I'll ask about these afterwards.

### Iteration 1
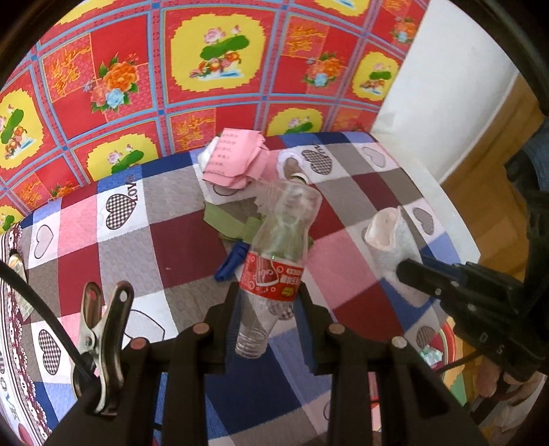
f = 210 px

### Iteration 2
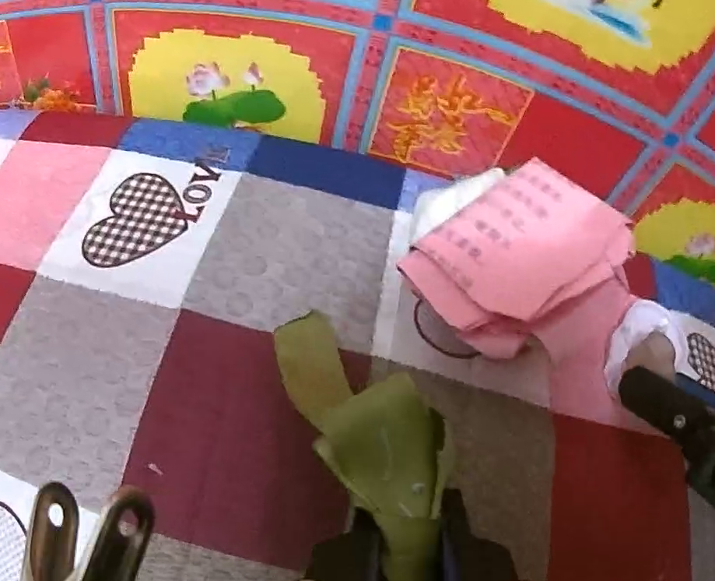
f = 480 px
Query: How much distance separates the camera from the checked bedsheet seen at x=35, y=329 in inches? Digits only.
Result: 6.2
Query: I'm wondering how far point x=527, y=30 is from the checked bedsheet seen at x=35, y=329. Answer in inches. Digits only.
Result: 9.2
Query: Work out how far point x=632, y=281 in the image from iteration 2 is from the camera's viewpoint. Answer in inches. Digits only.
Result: 8.9
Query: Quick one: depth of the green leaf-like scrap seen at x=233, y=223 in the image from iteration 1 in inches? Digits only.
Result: 9.1
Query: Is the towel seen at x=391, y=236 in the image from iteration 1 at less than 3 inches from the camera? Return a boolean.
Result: false
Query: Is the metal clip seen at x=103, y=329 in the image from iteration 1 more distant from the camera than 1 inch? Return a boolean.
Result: true
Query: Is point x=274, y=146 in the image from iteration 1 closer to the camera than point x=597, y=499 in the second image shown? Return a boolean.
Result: false
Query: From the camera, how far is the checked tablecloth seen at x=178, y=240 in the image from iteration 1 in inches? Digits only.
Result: 8.4
